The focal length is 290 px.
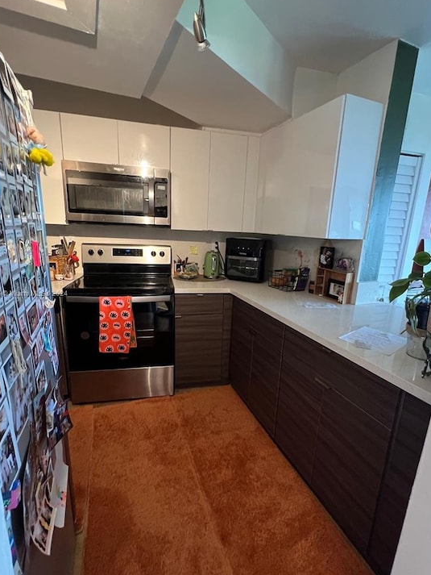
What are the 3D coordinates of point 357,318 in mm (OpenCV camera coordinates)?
(844, 188, 1685)

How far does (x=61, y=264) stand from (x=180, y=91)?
1.56 metres

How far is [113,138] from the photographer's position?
89.8 inches

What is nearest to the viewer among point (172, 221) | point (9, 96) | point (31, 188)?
point (9, 96)

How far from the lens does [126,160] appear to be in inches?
91.9

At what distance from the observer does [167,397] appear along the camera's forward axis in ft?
7.66

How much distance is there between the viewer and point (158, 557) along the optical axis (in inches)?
48.0

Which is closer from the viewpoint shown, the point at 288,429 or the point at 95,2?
the point at 95,2

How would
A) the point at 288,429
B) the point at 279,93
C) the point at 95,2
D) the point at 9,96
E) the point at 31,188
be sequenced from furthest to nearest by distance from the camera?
the point at 279,93 > the point at 288,429 > the point at 95,2 > the point at 31,188 > the point at 9,96

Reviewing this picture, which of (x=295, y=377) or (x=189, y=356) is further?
(x=189, y=356)

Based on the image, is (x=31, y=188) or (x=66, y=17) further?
(x=66, y=17)

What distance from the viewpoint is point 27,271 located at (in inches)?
30.7

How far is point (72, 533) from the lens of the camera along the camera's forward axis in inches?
46.9

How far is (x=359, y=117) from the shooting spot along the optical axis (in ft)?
5.58

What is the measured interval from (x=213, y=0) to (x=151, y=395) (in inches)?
99.6

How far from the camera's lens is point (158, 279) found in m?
2.56

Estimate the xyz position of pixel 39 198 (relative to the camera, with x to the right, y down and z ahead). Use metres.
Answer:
(-0.58, -0.29, 0.97)

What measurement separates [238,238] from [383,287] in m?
1.28

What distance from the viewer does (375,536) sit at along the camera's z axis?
3.75 ft

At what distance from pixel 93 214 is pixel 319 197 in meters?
1.68

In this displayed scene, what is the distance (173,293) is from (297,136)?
4.70 ft

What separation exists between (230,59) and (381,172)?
3.70 ft

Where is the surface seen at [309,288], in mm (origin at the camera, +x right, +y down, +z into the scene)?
(759, 9, 2289)
